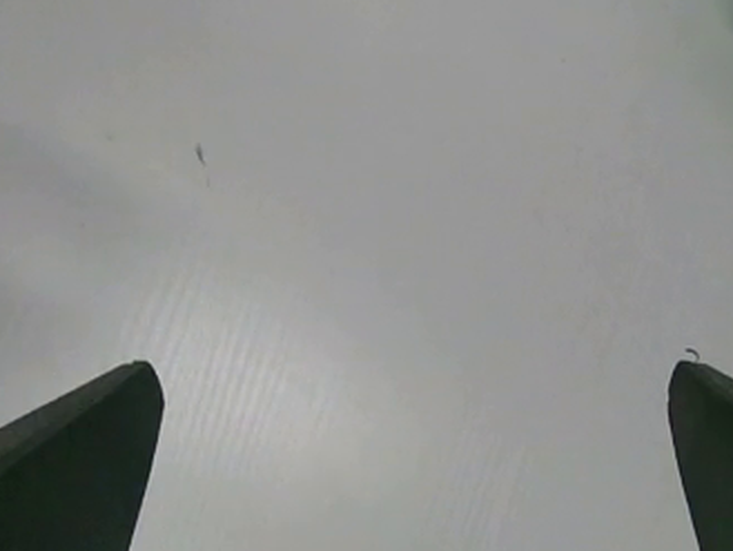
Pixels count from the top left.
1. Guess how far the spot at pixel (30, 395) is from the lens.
309 mm
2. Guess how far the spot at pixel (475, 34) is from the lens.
391 mm
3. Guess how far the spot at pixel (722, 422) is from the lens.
121 mm
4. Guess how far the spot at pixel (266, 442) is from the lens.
350 mm
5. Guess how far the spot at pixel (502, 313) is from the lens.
401 mm
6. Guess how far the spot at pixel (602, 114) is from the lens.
426 mm
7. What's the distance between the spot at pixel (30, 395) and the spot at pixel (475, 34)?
241 mm
